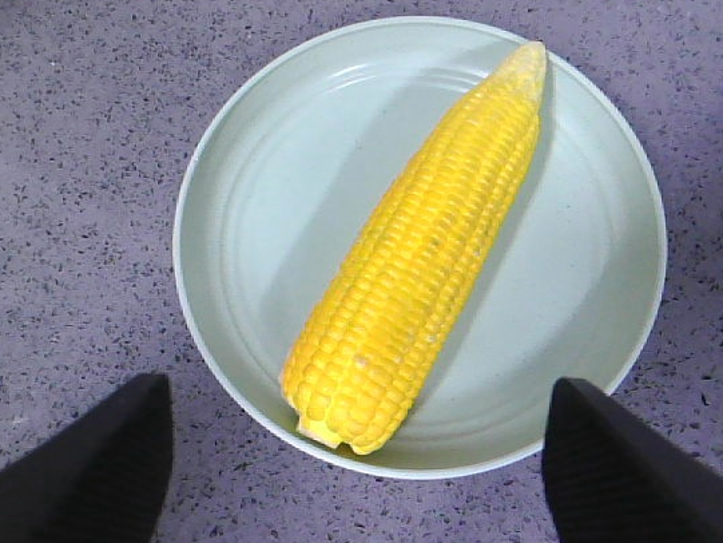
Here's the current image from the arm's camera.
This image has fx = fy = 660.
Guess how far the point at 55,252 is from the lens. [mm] The camera is 293 millimeters from the point at 55,252.
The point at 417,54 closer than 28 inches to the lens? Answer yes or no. yes
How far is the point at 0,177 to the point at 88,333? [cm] I'd say 8.9 centimeters.
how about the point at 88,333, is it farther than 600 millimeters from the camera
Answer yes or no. no
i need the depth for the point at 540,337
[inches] Somewhere near 10.4 inches.
